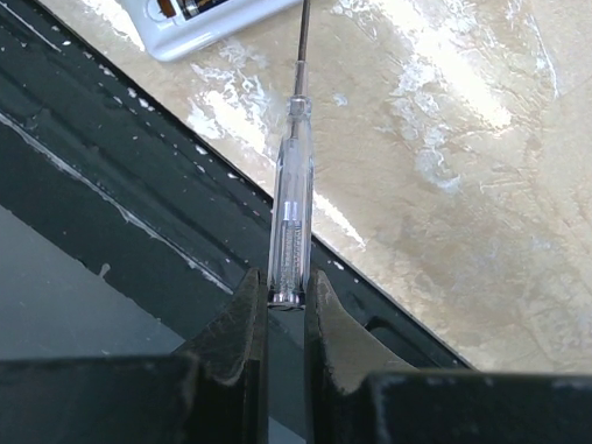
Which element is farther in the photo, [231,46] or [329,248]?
[329,248]

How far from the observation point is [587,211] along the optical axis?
0.29 m

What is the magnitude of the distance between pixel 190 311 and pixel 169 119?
4.95 inches

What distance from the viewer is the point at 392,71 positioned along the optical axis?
0.852 feet

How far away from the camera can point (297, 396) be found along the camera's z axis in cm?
33.0

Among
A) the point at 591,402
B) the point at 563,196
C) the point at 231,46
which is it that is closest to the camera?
the point at 591,402

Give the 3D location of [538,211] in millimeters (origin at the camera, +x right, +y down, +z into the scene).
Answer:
(154, -7, 289)

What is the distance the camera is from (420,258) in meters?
0.30

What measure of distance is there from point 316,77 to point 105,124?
0.13 metres

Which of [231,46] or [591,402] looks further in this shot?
[231,46]

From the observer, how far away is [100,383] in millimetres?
33

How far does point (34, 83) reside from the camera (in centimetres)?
25.8

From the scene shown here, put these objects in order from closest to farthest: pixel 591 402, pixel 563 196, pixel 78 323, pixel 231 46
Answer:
pixel 591 402, pixel 231 46, pixel 563 196, pixel 78 323

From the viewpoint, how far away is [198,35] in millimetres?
236

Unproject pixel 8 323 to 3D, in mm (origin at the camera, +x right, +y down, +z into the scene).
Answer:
(-197, 69, 309)

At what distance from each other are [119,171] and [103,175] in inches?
0.41

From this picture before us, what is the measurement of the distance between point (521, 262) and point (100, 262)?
10.82 inches

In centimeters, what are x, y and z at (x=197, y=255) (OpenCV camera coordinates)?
(-6.3, 2.2, 29.4)

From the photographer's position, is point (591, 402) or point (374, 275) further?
point (374, 275)

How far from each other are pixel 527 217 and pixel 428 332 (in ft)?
0.33

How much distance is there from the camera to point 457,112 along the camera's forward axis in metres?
0.27

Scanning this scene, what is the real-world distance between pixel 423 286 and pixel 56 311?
0.25 metres

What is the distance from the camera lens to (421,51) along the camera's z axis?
25.6 cm
